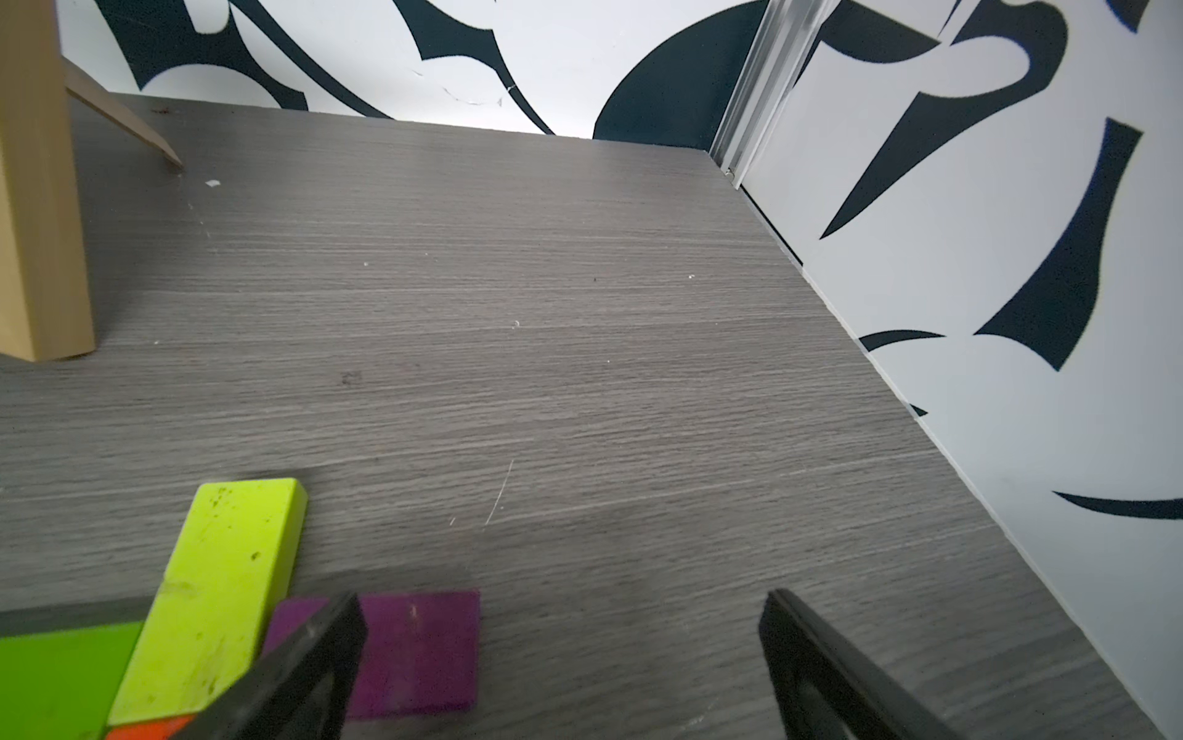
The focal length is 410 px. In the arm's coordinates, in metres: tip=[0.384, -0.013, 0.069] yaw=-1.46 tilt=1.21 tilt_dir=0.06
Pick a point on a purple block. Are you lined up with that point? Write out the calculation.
Purple block: pixel (423, 647)
Where the gripper would land, going straight down: (551, 657)
Error right in the picture ≈ -0.038 m
Error up in the picture ≈ -0.001 m
Picture right, in the arm's axes = (cos(yaw), sin(yaw)) = (cos(-1.46), sin(-1.46)) = (0.111, -0.994)
Picture up, in the arm's axes = (-sin(yaw), cos(yaw)) = (0.994, 0.111)
Move = error right · picture right + error up · picture up = -0.038 · (0.111, -0.994) + (-0.001) · (0.994, 0.111) = (-0.005, 0.038) m
Goal = tip + move = (0.384, -0.013) + (-0.005, 0.038) = (0.379, 0.025) m
Distance to move = √((-0.005)² + 0.038²) = 0.038 m
Lined up (within 0.02 m)? 0.038 ≥ 0.02, so no
